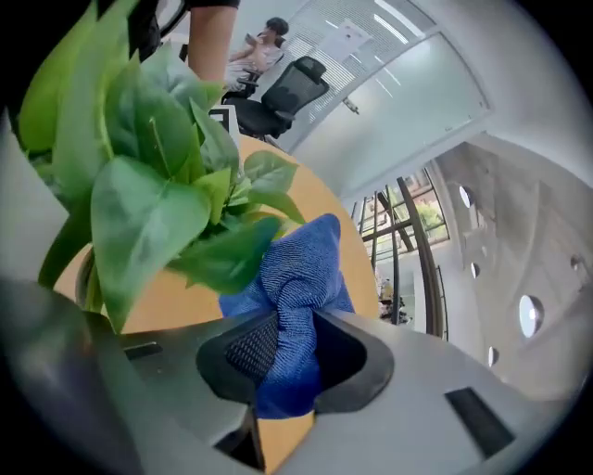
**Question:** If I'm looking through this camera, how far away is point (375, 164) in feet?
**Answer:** 5

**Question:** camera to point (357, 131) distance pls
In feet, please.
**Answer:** 4

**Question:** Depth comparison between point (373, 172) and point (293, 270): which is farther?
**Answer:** point (373, 172)

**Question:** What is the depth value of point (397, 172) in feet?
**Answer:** 4

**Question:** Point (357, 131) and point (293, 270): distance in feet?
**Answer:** 6

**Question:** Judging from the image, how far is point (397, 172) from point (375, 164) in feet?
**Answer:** 1

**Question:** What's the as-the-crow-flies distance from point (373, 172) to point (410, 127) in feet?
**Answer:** 2

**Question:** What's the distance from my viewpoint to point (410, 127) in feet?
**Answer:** 3

